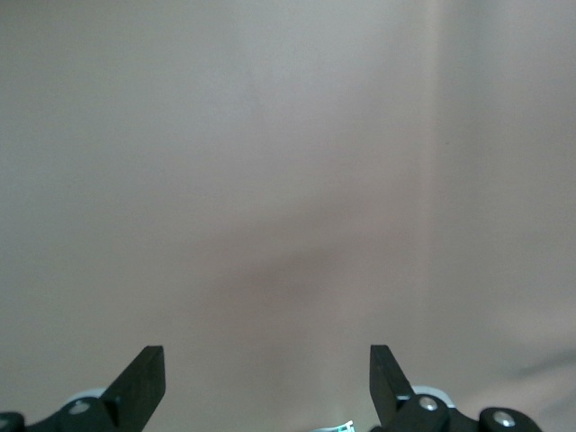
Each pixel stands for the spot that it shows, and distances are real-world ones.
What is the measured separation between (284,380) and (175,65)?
55.9 centimetres

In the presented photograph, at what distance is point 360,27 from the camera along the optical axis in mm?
513

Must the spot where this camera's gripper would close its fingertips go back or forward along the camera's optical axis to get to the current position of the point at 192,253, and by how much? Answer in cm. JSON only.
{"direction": "forward", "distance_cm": 41.1}

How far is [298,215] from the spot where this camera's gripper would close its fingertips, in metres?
0.417

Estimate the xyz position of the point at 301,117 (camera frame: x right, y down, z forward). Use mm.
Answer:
(16, -159, 542)

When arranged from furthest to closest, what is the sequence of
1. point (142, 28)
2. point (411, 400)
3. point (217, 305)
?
point (217, 305), point (142, 28), point (411, 400)

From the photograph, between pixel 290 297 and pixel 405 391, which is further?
pixel 290 297

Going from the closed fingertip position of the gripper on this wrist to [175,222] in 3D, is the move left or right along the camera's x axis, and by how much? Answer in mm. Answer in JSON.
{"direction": "left", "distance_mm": 176}

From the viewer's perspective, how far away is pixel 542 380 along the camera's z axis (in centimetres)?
67.8

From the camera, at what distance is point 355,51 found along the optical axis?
0.523 metres

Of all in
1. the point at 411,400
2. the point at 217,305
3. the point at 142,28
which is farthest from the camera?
the point at 217,305

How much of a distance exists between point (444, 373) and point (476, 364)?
0.211 feet

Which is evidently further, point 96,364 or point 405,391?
point 96,364

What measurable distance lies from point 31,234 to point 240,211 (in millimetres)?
337

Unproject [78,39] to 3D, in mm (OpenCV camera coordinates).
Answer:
(-300, -255, 488)

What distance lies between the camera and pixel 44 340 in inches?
23.39

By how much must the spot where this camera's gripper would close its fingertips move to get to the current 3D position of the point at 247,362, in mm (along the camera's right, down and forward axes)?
(-69, 201, 478)

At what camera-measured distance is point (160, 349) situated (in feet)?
0.491

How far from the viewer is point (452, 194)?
58.2 centimetres

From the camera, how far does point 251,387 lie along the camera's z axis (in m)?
0.644

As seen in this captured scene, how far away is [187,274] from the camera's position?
58.5cm

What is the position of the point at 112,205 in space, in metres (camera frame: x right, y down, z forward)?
(-0.284, -0.023, 0.552)

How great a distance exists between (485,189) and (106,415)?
2.049 feet

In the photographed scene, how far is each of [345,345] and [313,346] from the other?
0.058 metres

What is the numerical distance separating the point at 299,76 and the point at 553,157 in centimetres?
43.7

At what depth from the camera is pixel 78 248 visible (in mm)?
563

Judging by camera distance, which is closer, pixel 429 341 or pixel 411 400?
pixel 411 400
